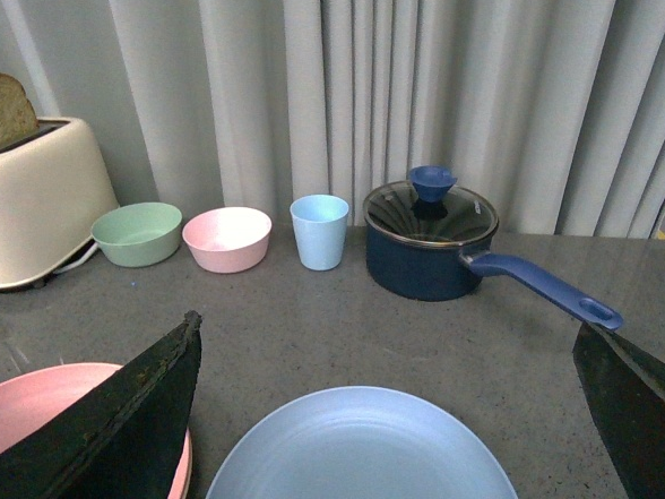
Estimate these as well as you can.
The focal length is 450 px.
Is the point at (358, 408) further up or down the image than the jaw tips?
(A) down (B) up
A
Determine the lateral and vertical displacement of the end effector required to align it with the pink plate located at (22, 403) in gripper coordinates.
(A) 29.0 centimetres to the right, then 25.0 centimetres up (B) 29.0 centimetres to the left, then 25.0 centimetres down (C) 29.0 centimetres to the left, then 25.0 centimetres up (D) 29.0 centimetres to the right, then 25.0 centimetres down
B
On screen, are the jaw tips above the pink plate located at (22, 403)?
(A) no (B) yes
B
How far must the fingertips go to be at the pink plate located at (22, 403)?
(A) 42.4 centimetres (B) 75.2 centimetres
A
